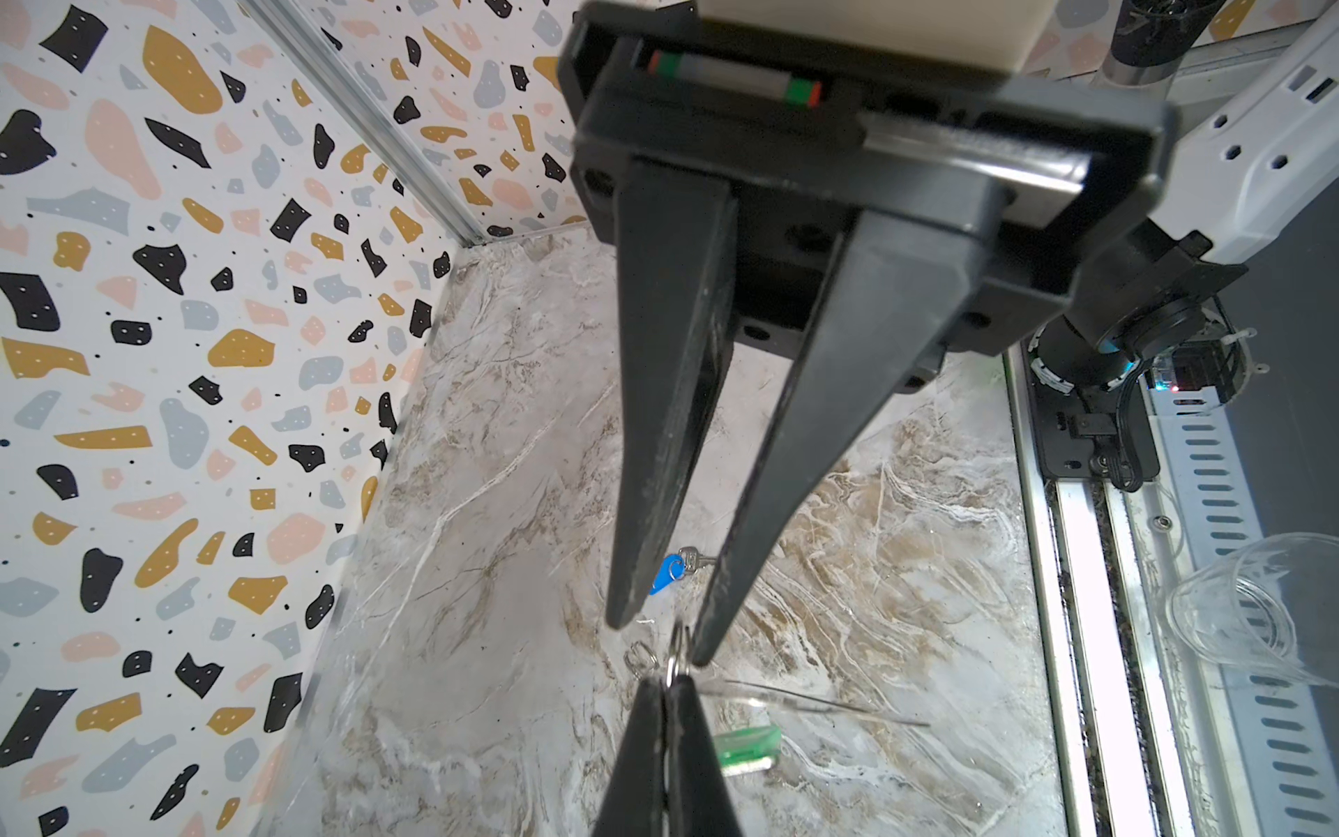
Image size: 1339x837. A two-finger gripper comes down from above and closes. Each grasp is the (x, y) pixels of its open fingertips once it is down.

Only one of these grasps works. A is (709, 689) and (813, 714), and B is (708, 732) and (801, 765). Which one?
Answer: B

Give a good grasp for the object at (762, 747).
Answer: [[751, 787], [758, 715]]

